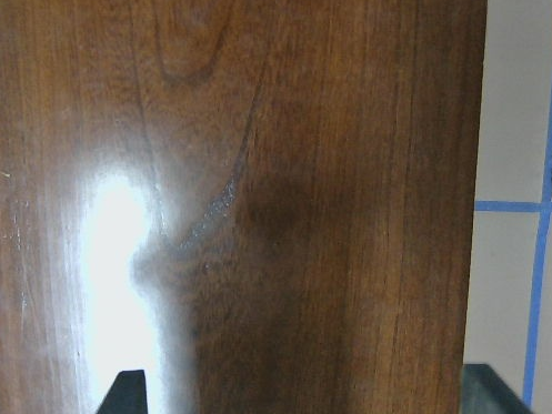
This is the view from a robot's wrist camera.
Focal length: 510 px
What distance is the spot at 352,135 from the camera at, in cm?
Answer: The spot at 352,135 sits about 26.9 centimetres away.
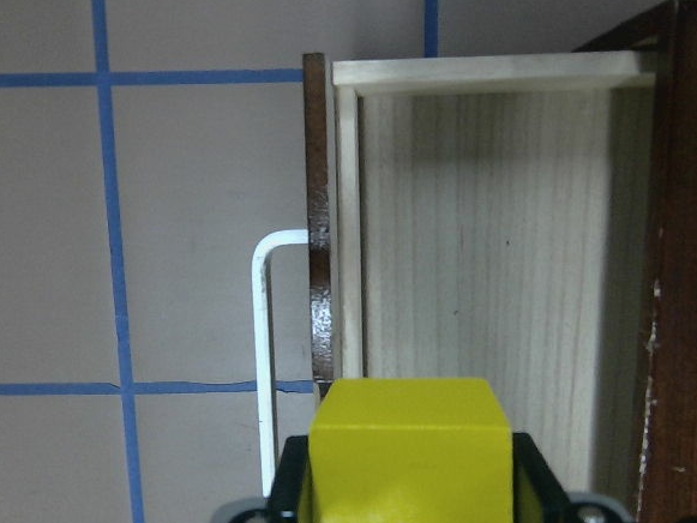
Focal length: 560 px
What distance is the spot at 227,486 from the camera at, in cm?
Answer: The spot at 227,486 sits about 46.4 centimetres away.
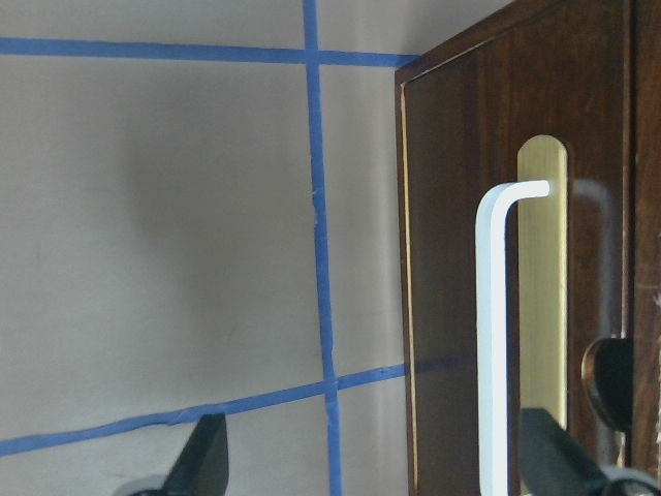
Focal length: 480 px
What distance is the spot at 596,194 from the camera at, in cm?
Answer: The spot at 596,194 sits about 19.6 centimetres away.
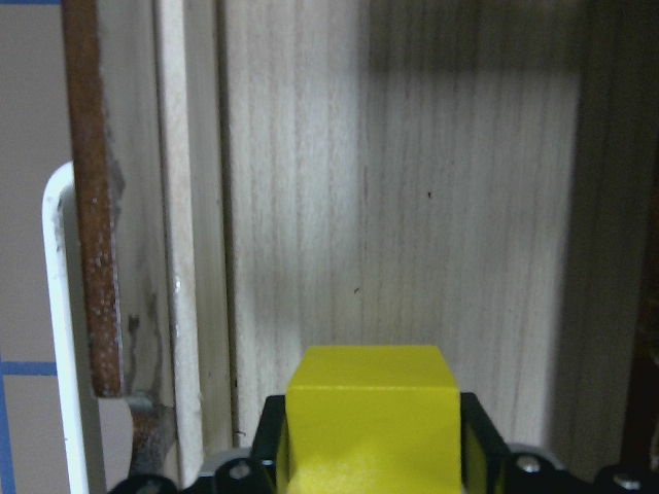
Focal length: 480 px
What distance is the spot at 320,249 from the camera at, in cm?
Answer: The spot at 320,249 sits about 19.0 centimetres away.
